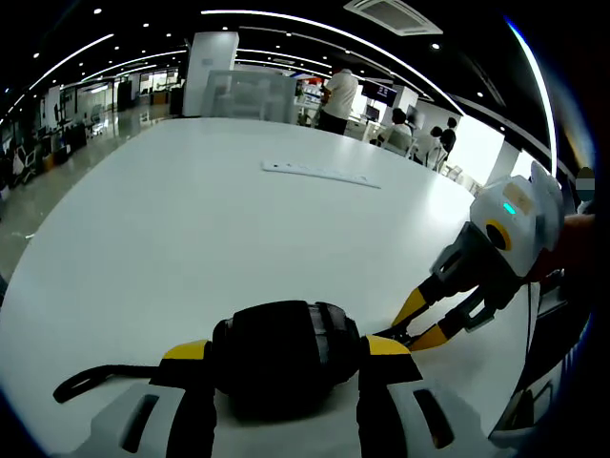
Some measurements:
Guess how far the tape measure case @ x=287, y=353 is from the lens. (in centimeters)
Around 7.0 centimeters.
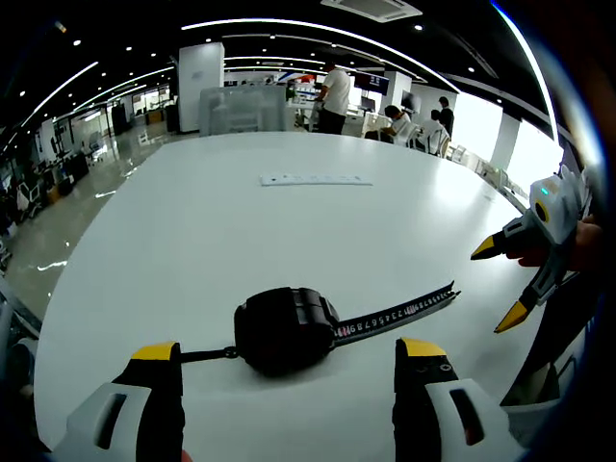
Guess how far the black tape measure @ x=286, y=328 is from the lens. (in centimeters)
Around 13.1 centimeters.
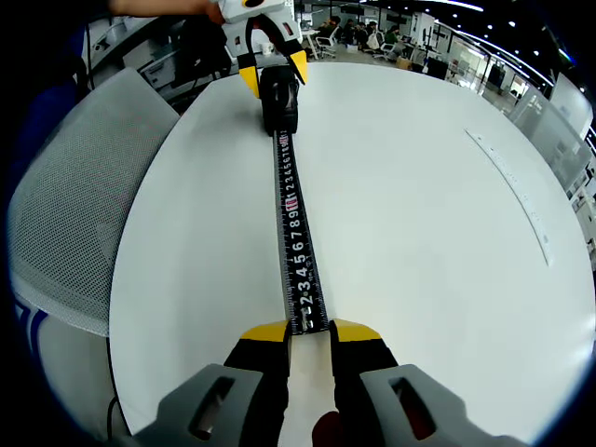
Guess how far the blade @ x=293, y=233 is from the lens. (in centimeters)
Around 14.8 centimeters.
